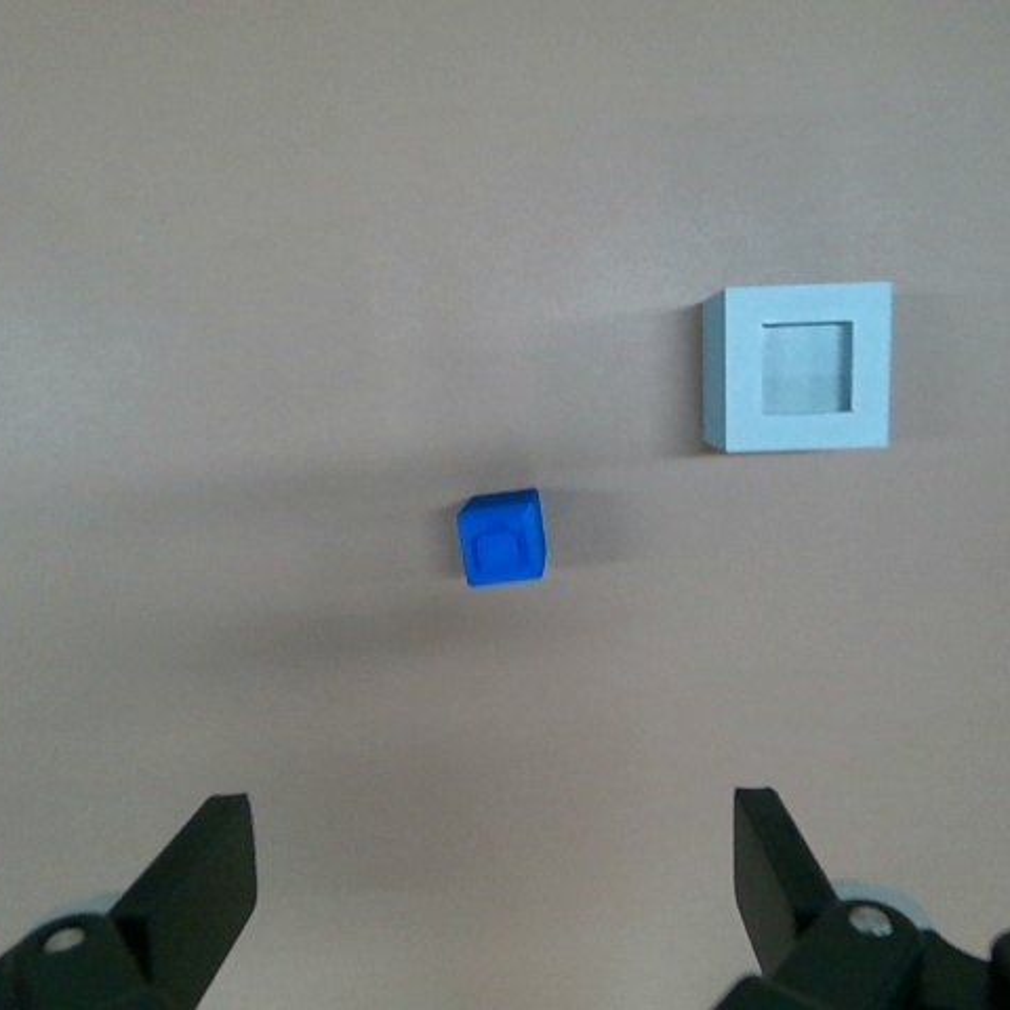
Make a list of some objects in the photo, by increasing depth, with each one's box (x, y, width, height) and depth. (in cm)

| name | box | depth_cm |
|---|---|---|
| light blue square block | [703, 282, 189, 170] | 45.5 |
| blue cube | [457, 488, 90, 99] | 46.2 |

